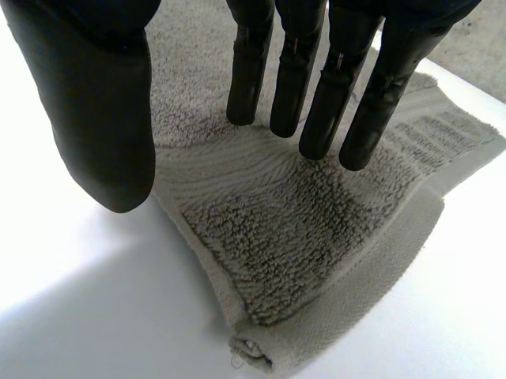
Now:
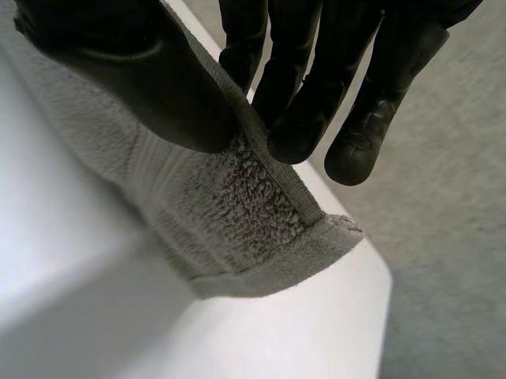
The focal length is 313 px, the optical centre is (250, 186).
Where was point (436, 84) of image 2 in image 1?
out of view
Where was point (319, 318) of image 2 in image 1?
out of view
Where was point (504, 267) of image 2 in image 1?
out of view
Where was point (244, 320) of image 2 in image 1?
out of view
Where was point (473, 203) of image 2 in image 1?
out of view
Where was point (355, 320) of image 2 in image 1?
out of view
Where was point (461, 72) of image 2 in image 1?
out of view
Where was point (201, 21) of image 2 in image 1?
out of view
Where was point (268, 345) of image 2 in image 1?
out of view
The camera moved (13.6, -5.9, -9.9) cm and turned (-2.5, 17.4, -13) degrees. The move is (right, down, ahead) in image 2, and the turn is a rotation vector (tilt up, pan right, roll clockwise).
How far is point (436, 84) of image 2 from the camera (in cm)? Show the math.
Same point in image 1: out of view, so can't triangulate
Depth by eye: about 60.9 cm
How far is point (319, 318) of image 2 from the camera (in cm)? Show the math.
Same point in image 1: out of view, so can't triangulate
Depth by eye: about 45.0 cm
